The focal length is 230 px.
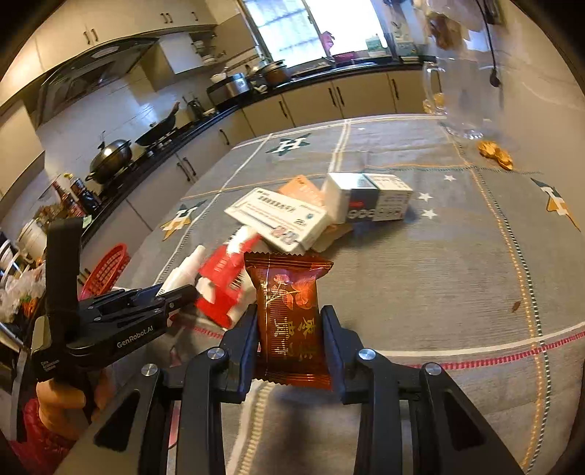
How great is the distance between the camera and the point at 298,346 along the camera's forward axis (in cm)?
9.6

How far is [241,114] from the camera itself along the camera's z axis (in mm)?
1458

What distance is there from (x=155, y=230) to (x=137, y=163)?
45.95 inches

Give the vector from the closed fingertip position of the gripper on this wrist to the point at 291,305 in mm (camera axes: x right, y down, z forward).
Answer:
(1, -11, -23)

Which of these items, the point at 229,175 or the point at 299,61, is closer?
the point at 229,175

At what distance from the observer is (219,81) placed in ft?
4.222

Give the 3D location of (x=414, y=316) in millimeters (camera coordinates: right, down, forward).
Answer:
(91, 46, 138)

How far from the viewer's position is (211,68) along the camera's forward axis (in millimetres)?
1552

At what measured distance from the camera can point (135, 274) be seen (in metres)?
0.309

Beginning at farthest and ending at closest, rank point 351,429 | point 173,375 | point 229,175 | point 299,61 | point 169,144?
point 299,61 → point 169,144 → point 229,175 → point 351,429 → point 173,375

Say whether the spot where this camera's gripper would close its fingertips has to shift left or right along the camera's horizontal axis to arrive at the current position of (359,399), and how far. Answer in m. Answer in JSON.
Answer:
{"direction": "right", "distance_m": 0.023}

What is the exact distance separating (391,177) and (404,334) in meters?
0.150

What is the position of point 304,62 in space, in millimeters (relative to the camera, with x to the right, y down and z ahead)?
(145, -1714, 1476)

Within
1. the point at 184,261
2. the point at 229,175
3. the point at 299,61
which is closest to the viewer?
the point at 184,261

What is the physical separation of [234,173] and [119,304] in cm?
34.5

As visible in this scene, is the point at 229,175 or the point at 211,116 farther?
the point at 211,116

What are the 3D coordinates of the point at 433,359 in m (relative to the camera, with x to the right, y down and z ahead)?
(0.095, 0.070, 0.112)

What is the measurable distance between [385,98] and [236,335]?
154.3 cm

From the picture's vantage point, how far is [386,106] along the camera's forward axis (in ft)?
3.639

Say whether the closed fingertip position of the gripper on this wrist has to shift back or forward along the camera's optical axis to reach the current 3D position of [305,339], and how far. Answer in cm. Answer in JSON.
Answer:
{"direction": "back", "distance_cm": 3.1}

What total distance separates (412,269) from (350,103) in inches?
57.33

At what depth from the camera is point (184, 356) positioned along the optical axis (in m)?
0.180

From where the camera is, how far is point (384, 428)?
41mm

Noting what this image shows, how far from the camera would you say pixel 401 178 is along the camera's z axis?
24.5 cm

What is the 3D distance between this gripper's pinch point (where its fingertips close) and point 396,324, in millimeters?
78

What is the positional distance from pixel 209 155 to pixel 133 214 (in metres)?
0.627

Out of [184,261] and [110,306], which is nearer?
[110,306]
